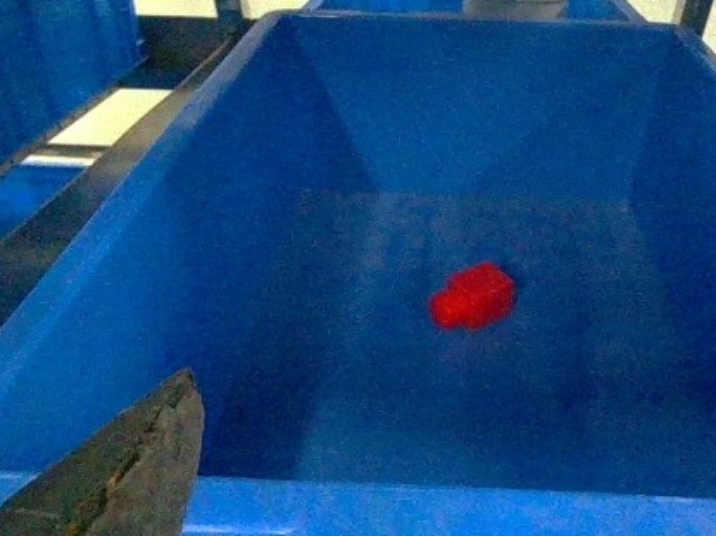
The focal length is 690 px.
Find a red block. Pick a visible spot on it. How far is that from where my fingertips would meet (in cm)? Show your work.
Where the fingertips would meet: pixel (492, 396), depth ≈ 10.1 cm
Red block: pixel (473, 295), depth ≈ 49.3 cm
Forward = object depth − fingertip depth = 49.3 − 10.1 = 39.2 cm
Right of the fingertips ≈ 2.1 cm
Down from the fingertips ≈ 1.7 cm
Total distance = √(forward² + right² + down²) = √(39.2² + 2.1² + 1.7²) = 39.3 cm
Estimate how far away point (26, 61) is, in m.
0.754
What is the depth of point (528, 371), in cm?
47.8
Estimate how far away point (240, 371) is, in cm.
46.5
